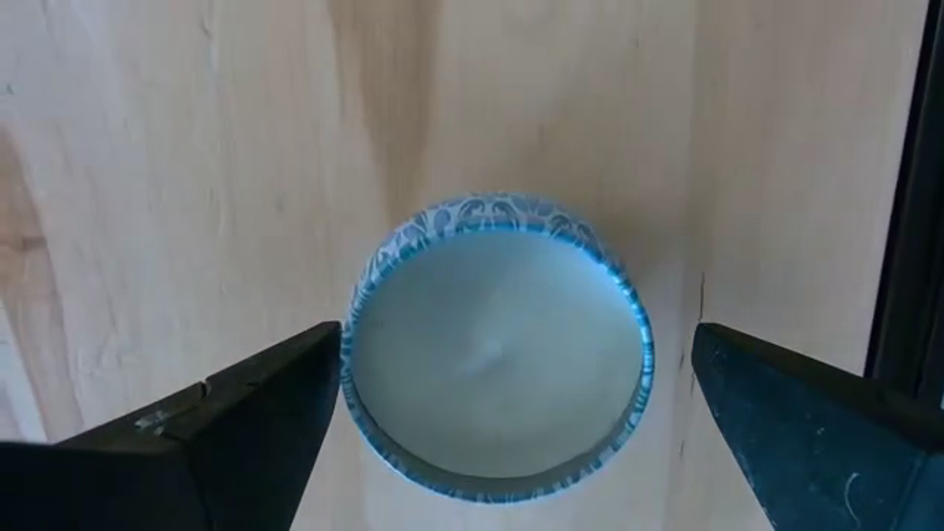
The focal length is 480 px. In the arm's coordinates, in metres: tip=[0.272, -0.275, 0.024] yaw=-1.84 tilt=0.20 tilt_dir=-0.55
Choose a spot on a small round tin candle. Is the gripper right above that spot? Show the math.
Small round tin candle: at (496, 342)
Spot straight below the gripper: (519, 353)
Error right in the image ≈ -0.007 m
Error up in the image ≈ 0.006 m
Image right, in the arm's axes = (cos(yaw), sin(yaw)) = (cos(-1.84), sin(-1.84)) = (-0.266, -0.964)
Image up, in the arm's axes = (-sin(yaw), cos(yaw)) = (0.964, -0.266)
Move = error right × image right + error up × image up = -0.007 × (-0.266, -0.964) + 0.006 × (0.964, -0.266) = (0.008, 0.005) m
New position = tip + move = (0.272, -0.275) + (0.008, 0.005) = (0.280, -0.270) m
Length of the move = √(0.008² + 0.005²) = 0.009 m
Lined up (within 0.02 m)? 0.009 < 0.02, so yes
